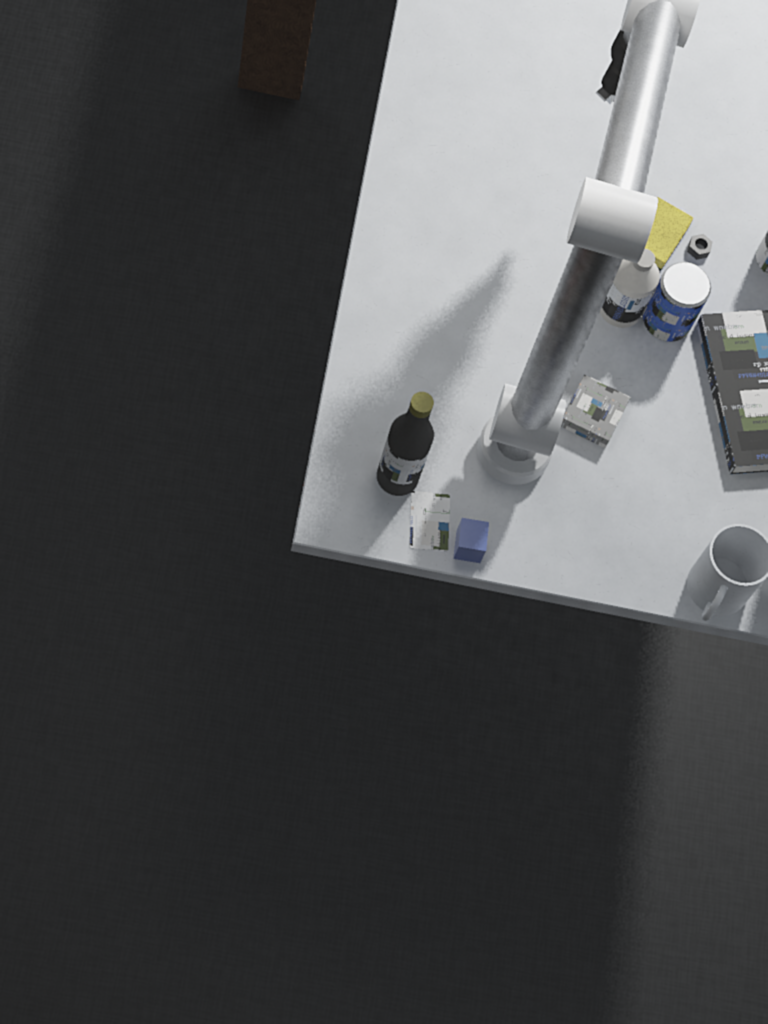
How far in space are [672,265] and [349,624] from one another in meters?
1.109

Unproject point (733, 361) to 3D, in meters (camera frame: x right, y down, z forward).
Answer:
(0.506, -0.218, 2.933)

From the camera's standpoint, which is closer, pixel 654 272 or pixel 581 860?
pixel 654 272

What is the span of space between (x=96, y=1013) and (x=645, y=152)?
1.780 meters

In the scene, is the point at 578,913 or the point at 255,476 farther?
the point at 255,476

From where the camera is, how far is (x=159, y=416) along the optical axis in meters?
3.839

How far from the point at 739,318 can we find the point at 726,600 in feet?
1.512

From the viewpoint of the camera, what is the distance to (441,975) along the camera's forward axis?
11.433ft

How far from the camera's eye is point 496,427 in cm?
273.1

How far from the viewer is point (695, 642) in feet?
12.462

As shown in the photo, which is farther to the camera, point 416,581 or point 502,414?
point 416,581

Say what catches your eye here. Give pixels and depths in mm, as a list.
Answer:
- nut [701,241]: 3031 mm
- bottle [407,447]: 2673 mm

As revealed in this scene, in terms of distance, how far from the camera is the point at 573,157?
3.072m

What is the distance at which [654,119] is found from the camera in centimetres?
246.3

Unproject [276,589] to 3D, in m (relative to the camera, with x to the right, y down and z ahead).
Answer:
(-0.198, 0.143, 3.730)

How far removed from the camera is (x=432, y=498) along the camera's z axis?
2810 mm

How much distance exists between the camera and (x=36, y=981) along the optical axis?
11.125 ft

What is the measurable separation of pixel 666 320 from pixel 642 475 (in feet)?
0.755
